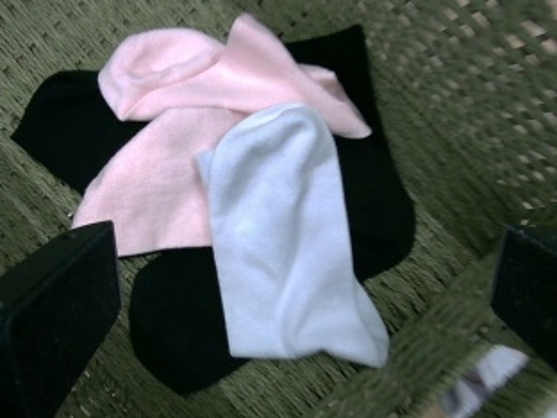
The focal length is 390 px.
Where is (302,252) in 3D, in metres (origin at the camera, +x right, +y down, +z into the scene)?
(0.013, 0.025, 0.219)

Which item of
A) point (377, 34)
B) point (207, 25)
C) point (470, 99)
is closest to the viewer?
point (470, 99)

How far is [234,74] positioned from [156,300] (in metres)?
0.138

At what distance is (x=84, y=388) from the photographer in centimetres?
20.4

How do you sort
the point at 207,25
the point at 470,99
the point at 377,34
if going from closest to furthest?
the point at 470,99 → the point at 377,34 → the point at 207,25

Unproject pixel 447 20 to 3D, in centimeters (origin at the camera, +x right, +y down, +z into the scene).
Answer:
(7.7, -8.6, 17.8)

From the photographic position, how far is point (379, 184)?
23.2 cm

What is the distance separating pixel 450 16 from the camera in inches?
6.92

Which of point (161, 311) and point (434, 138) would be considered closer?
point (161, 311)

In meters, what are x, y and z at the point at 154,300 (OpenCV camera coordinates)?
(-0.072, 0.053, 0.222)

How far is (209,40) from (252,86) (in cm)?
4.5

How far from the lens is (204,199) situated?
218mm

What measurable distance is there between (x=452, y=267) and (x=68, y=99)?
0.251m

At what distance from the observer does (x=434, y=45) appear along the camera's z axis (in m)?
0.196

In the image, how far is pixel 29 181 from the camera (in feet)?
0.765

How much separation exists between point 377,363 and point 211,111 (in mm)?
164

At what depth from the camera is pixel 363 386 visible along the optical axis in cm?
21.0

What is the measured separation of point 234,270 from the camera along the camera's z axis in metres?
0.214

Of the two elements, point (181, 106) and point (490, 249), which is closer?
point (181, 106)

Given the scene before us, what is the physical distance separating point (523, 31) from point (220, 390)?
0.762ft

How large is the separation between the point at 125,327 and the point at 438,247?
194 millimetres

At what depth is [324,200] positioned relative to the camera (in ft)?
0.715
